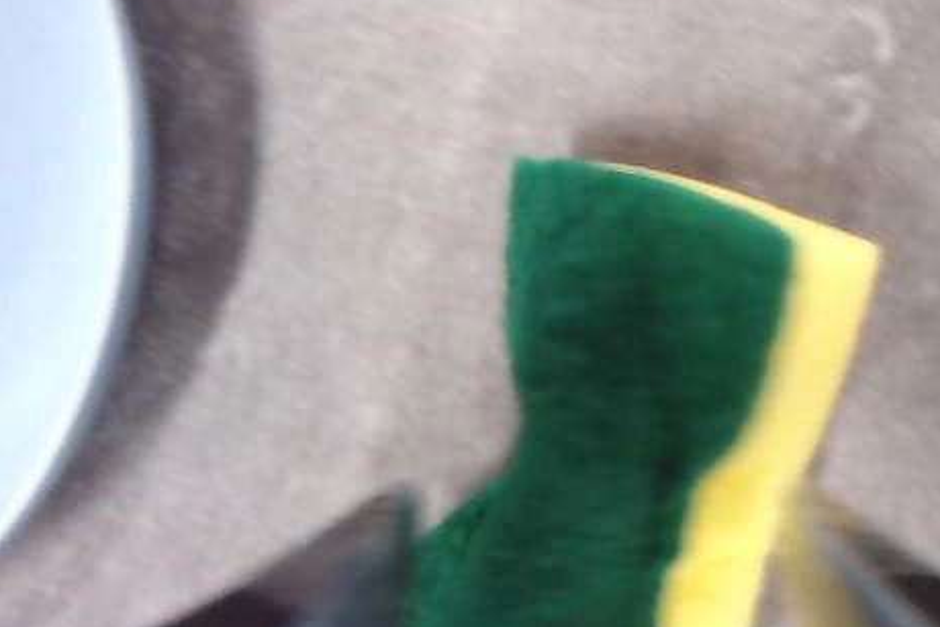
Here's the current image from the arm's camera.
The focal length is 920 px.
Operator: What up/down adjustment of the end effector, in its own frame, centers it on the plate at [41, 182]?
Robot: 31 millimeters up.
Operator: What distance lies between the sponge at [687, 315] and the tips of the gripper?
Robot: About 35 millimeters.
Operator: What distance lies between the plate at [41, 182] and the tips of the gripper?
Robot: About 137 millimeters.
